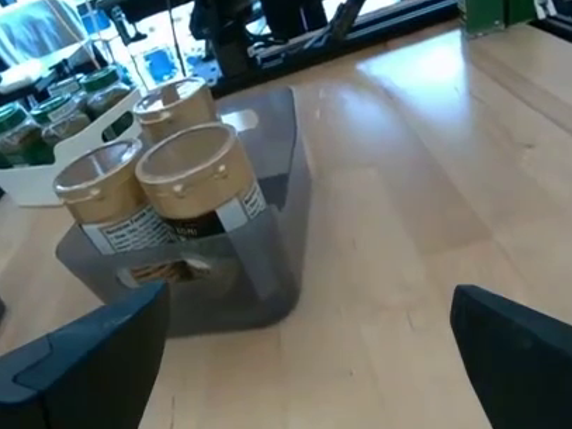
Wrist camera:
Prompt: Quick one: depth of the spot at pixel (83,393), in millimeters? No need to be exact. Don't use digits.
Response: sixty-five millimetres

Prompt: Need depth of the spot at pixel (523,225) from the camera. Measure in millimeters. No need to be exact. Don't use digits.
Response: two hundred eighty-two millimetres

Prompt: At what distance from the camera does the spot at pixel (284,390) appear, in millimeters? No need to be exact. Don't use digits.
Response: two hundred thirty-eight millimetres

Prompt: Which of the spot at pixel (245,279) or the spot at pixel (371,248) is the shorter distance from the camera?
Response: the spot at pixel (245,279)

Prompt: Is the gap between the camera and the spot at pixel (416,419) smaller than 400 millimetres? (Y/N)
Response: Y

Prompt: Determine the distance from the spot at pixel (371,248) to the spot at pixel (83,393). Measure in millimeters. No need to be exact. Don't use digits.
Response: two hundred fifty-five millimetres

